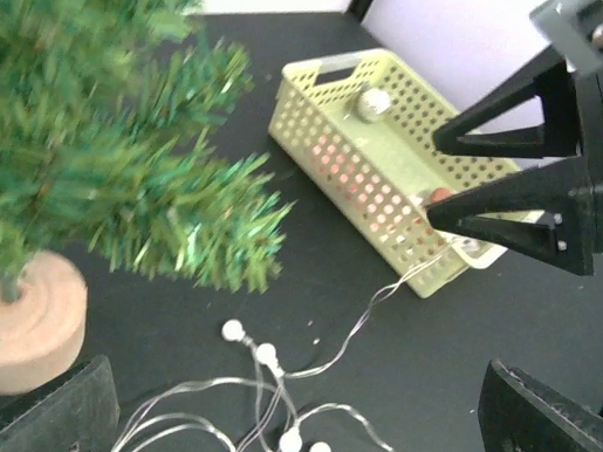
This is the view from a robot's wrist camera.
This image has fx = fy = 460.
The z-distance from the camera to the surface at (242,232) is 18.7 cm.
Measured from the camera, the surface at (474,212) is 22.8 cm away.
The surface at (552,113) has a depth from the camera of 24.2 cm.
